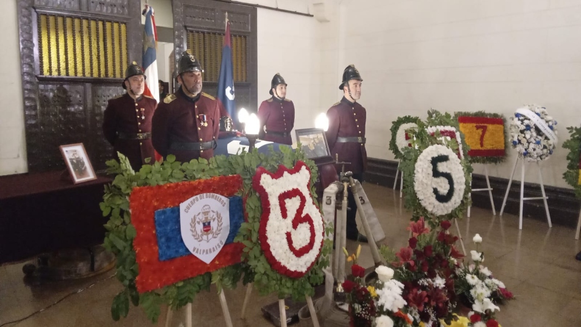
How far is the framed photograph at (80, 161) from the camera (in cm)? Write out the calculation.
Edge pixels: (70, 144), (85, 181)
Actual span ≈ 29.5 cm
Span in the image = √((85 - 70)² + (181 - 144)²) = 40 px
Focal length ≈ 410 px
Distance from the camera = focal length · actual span / span in the image = 410 · 29.5 / 40 = 302.4 cm
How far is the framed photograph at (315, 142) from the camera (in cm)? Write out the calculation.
Edge pixels: (310, 128), (318, 159)
Actual span ≈ 25.8 cm
Span in the image = √((318 - 310)² + (159 - 128)²) = 32 px
Distance from the camera = focal length · actual span / span in the image = 410 · 25.8 / 32 = 330.6 cm
